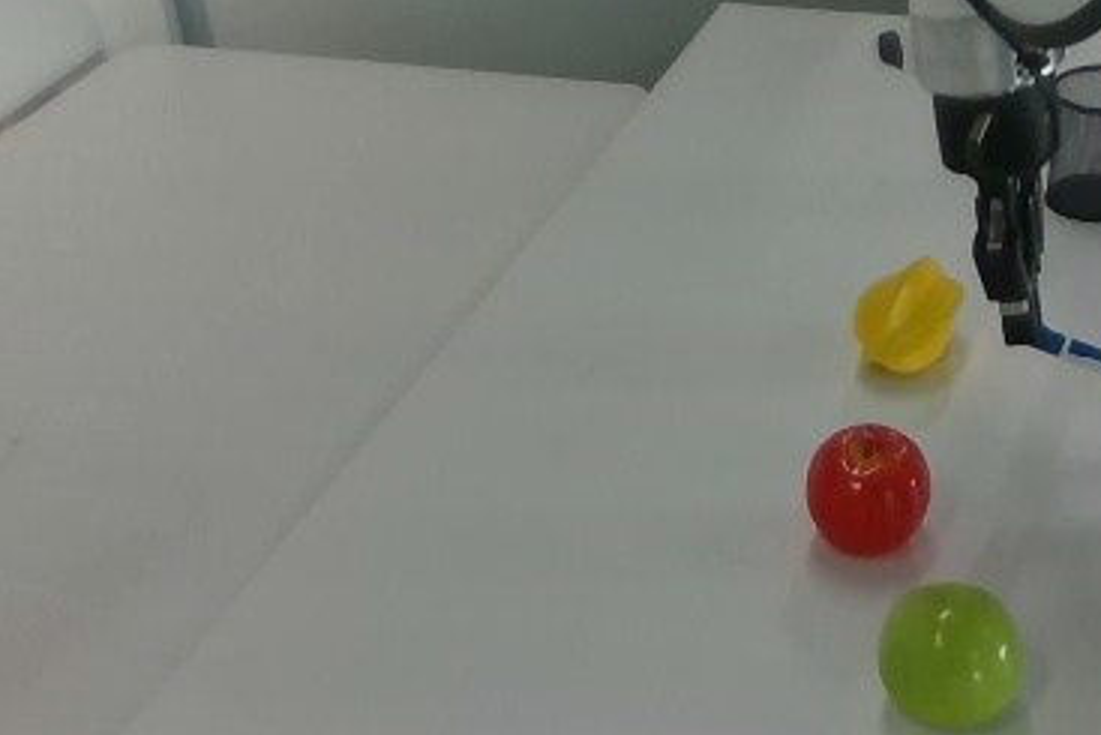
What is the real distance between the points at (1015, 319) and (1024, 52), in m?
0.182
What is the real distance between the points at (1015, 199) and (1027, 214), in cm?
2.1
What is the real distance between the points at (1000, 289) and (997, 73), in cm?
14.3
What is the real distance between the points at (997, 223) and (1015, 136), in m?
0.053
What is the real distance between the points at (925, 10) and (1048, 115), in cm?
10.2
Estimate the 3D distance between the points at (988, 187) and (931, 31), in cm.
10.3
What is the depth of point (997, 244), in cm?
111.4
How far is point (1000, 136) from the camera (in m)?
1.103
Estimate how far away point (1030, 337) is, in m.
1.189
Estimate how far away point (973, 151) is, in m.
1.113
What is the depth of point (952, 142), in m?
1.122
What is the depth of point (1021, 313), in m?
1.177
